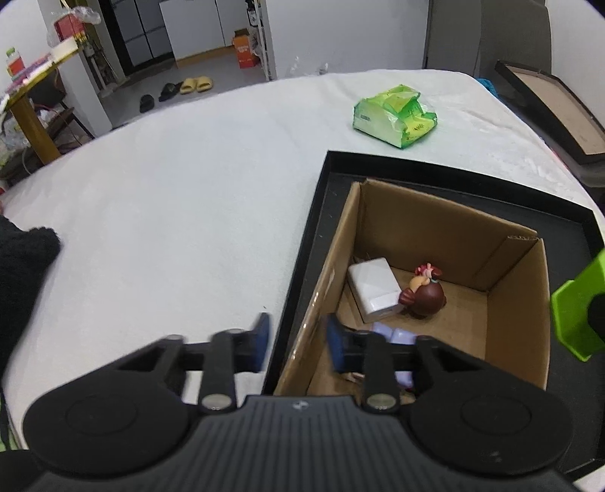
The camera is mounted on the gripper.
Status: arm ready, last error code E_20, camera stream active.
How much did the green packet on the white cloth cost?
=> I can't tell the packet's price from the photo.
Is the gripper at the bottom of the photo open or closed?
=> The gripper is open, with a gap between its two fingers.
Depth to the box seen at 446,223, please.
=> 190 mm or so.
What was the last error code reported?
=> The last error code reported was E_20.
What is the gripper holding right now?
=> The gripper doesn't appear to be holding anything.
